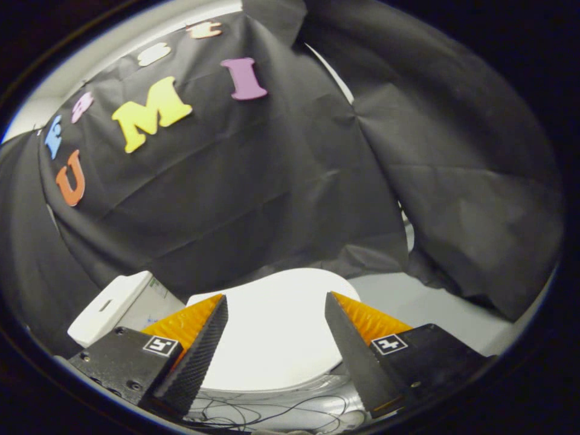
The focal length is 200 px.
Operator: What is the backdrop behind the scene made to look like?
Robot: It is a dark, wrinkled sheet of cloth-like material hung up behind everything.
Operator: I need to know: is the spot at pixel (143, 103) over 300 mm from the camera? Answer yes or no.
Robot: Yes.
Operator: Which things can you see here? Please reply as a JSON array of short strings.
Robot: ["black and orange gripper jaws", "square black-and-white markers", "colorful letters", "dark sheet", "white rounded surface", "white box-like object", "cables"]
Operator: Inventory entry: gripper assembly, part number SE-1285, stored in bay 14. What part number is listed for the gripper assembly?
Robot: The gripper assembly's part number is SE-1285.
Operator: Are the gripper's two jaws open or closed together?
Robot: The two jaws are open, with a wide gap between them.
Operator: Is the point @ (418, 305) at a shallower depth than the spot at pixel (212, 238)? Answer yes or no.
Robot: Yes.
